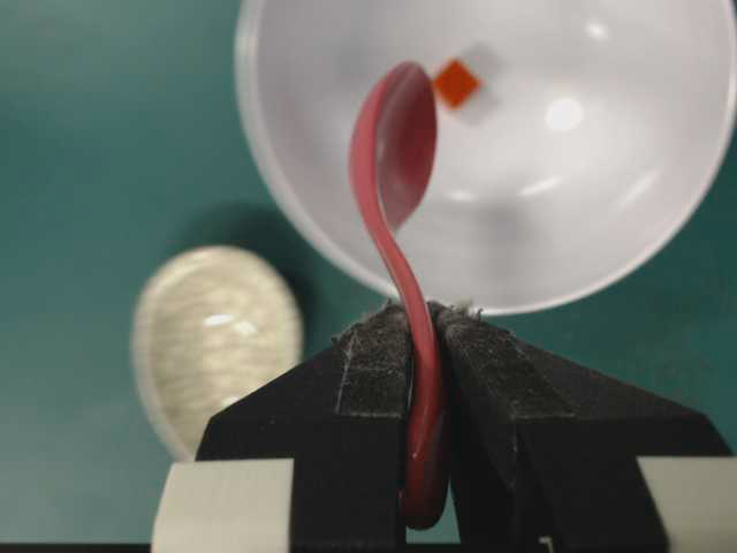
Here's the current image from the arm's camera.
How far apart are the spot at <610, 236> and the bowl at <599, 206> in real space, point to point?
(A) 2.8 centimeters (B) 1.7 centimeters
(B)
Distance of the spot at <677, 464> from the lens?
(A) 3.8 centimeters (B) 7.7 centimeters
(B)
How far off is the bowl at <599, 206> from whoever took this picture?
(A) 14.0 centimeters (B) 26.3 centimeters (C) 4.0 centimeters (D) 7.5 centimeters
(B)
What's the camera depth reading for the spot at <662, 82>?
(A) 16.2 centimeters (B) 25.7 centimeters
(B)
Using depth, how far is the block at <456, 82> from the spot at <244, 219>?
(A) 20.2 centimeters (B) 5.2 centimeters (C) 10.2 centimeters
(C)
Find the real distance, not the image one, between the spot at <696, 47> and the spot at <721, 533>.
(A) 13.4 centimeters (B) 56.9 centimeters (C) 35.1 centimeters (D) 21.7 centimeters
(D)
